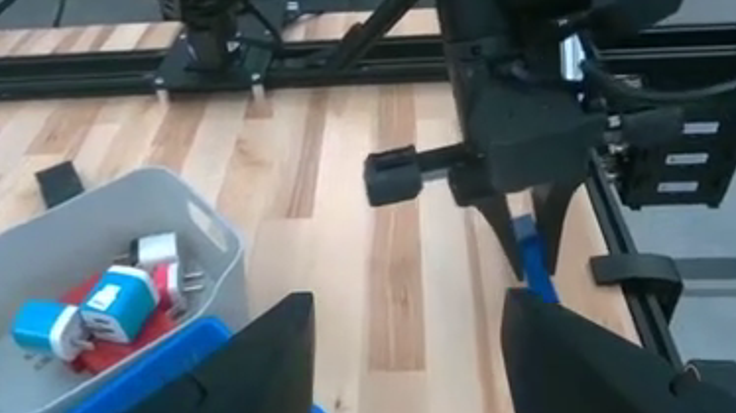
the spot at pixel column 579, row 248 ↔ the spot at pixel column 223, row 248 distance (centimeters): 27
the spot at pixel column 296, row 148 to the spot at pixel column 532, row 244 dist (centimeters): 30
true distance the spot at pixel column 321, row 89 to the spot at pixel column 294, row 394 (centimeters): 64
